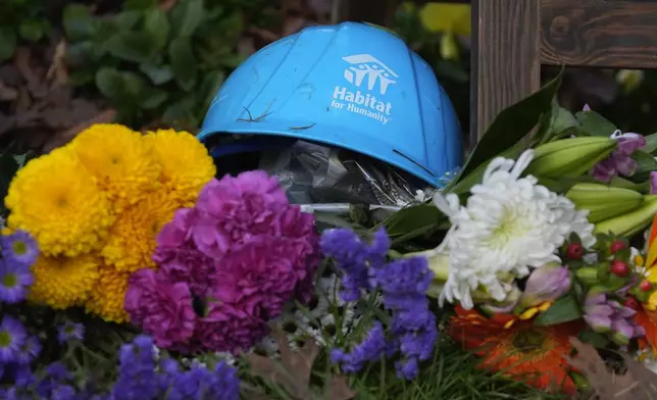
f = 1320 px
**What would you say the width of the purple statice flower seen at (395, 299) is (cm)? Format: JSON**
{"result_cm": 10.6}

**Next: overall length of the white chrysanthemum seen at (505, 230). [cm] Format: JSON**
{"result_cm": 13.3}

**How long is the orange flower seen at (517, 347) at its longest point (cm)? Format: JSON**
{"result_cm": 11.6}

